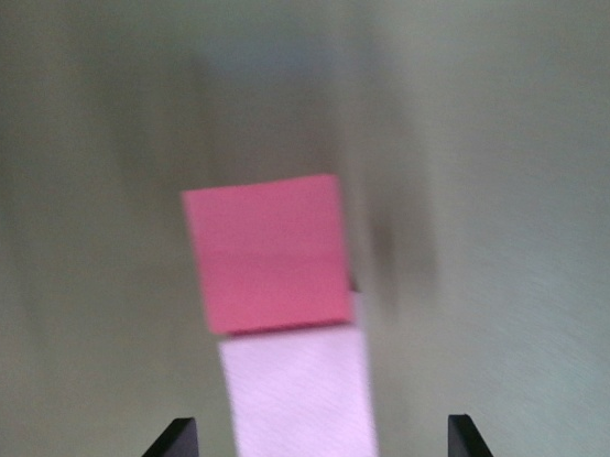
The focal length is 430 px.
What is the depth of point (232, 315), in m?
0.17
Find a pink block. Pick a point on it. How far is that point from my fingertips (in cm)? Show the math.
Where the fingertips would meet: pixel (323, 421), depth ≈ 16.4 cm
Pink block: pixel (267, 239), depth ≈ 16.9 cm
Forward = object depth - fingertip depth = 16.9 - 16.4 = 0.5 cm
Right of the fingertips ≈ -2.3 cm
Down from the fingertips ≈ -7.0 cm
Straight-line distance = sqrt(forward^2 + right^2 + down^2) = sqrt(0.5^2 + (-2.3)^2 + (-7.0)^2) = 7.4 cm
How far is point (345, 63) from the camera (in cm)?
21.1
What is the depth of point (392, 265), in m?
0.23
